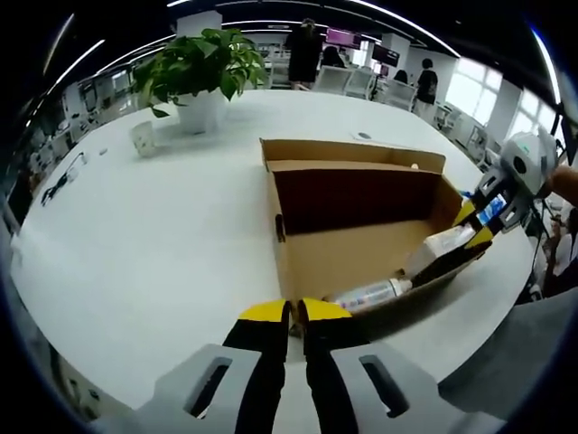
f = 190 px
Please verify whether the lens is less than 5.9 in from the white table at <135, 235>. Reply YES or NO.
NO.
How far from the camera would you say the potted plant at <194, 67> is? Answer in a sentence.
Measured from the camera, the potted plant at <194, 67> is 10.9 in away.
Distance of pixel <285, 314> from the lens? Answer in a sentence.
Seen from the camera, pixel <285, 314> lies at a depth of 3.6 in.
